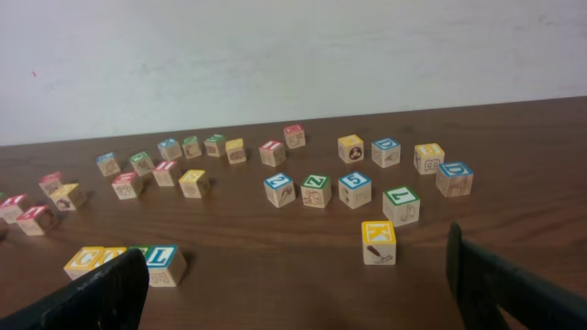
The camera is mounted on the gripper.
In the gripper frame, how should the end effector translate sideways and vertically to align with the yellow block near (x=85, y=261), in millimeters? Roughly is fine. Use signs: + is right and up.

(-221, -156)

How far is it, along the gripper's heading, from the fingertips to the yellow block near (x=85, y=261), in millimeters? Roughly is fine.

170

